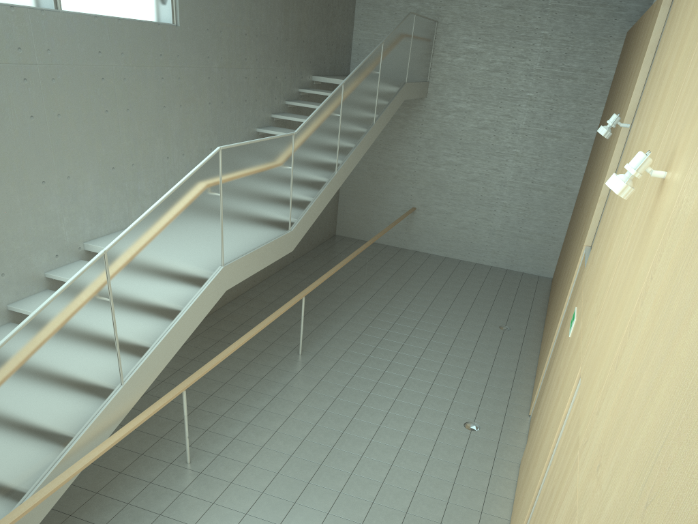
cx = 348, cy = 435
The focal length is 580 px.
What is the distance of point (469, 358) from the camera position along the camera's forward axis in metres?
8.17

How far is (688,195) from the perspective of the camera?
1.92 metres

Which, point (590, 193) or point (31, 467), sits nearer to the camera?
point (31, 467)

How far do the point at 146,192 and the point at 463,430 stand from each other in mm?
4441

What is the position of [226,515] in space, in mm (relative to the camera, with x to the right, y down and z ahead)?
(-1061, 693, 5023)

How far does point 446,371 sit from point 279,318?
2669 mm

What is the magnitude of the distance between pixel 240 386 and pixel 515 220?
24.3ft

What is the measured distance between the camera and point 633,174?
242cm

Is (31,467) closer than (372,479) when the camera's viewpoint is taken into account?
Yes

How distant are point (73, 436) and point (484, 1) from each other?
10.3m

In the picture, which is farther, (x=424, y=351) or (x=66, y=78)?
(x=424, y=351)

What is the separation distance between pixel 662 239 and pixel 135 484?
14.9 feet

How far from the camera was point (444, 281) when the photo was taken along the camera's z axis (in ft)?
35.6

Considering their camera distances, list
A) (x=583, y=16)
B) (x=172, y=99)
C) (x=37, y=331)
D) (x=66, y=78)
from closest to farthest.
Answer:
1. (x=37, y=331)
2. (x=66, y=78)
3. (x=172, y=99)
4. (x=583, y=16)

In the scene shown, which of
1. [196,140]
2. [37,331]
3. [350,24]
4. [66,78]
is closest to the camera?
[37,331]

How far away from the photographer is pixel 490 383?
7601 mm

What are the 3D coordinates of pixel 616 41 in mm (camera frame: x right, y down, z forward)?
(4404, -6473, 9533)

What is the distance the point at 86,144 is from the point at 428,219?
25.7 feet

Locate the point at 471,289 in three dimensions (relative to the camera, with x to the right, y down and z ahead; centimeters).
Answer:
(225, -267, 1063)

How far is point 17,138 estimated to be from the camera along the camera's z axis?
15.7 ft

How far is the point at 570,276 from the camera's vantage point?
6.46 meters

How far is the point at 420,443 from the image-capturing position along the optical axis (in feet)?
20.5

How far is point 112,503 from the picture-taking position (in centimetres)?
500
